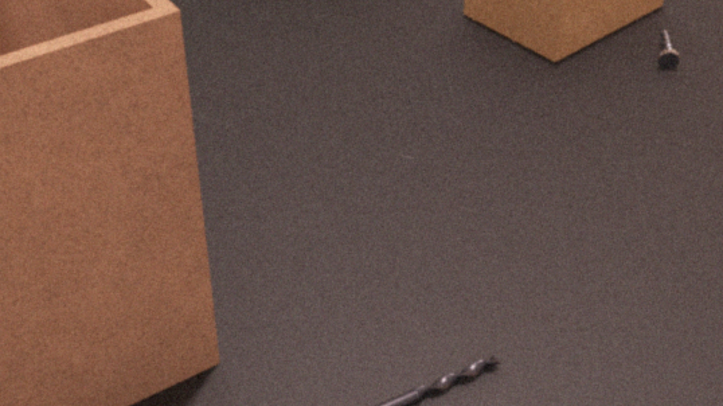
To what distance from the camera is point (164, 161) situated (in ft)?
1.242

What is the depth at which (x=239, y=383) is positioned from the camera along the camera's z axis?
44.8 cm

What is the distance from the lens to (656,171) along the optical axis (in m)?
0.558

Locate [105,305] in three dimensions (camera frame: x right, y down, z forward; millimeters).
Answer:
(-96, 39, 400)

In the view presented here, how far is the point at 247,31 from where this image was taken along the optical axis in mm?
665

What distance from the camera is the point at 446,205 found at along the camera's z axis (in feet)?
1.762

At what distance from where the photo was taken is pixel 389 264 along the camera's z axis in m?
0.504

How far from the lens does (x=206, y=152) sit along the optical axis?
1.868 feet

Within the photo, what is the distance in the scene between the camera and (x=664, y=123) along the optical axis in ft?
1.939

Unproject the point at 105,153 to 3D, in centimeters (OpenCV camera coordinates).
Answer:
(-8.7, -1.7, 36.2)

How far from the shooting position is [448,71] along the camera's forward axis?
2.066 ft
